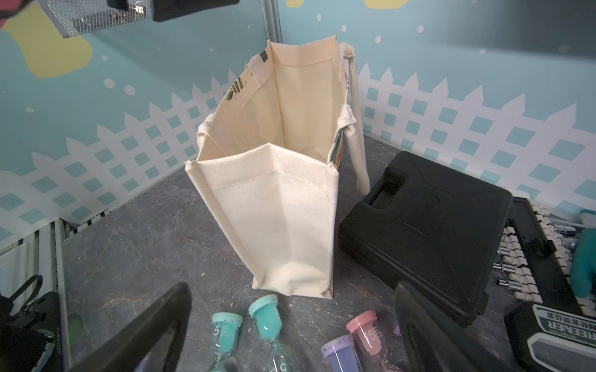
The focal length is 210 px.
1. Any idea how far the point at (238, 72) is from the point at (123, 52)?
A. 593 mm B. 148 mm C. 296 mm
C
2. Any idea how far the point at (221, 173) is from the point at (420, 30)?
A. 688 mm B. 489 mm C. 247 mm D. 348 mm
B
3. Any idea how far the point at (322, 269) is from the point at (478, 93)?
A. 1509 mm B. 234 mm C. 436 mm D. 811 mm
C
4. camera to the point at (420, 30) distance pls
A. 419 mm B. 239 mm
A
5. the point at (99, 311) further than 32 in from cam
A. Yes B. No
B
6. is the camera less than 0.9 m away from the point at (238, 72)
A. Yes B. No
A
